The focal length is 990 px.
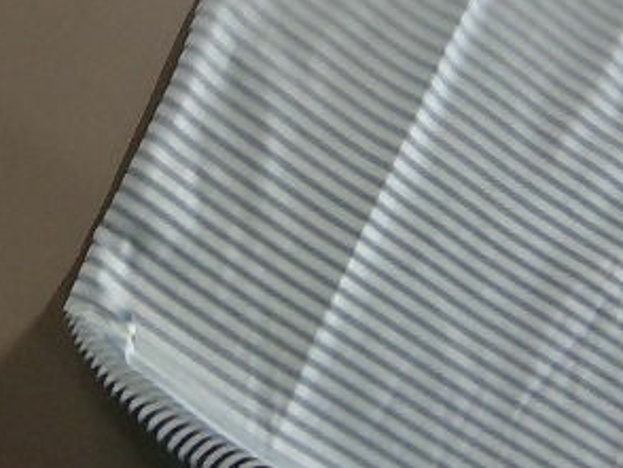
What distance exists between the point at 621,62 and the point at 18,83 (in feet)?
0.728

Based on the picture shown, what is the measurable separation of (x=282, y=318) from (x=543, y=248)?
3.96 inches

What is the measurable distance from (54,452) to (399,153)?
0.153m

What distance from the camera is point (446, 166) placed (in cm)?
35.5

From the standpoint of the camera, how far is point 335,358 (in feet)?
1.132

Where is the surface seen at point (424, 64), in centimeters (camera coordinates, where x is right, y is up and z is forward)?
(4.0, 6.0, 35.2)

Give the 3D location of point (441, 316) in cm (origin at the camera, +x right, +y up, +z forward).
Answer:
(4.5, -2.8, 35.6)

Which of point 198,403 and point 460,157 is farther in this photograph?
point 460,157

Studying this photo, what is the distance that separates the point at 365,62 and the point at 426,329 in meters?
0.096

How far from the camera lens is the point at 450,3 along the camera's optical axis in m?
0.354

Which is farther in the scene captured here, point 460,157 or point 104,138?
point 460,157

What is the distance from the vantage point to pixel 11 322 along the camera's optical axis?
0.311 m

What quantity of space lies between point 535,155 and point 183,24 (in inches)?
5.40

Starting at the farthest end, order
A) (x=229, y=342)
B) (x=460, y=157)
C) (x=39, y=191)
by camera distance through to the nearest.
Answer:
1. (x=460, y=157)
2. (x=229, y=342)
3. (x=39, y=191)

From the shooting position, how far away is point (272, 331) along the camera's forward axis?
0.337 m

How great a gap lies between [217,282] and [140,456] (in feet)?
0.202

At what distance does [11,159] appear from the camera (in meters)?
0.306

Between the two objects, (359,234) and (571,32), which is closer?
(359,234)

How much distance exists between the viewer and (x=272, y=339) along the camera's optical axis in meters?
0.338

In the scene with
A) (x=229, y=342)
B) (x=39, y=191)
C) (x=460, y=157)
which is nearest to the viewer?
(x=39, y=191)

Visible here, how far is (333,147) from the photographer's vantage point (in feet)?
1.117

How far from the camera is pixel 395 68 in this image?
1.138 ft

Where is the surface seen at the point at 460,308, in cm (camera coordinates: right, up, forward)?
(5.2, -2.6, 35.9)
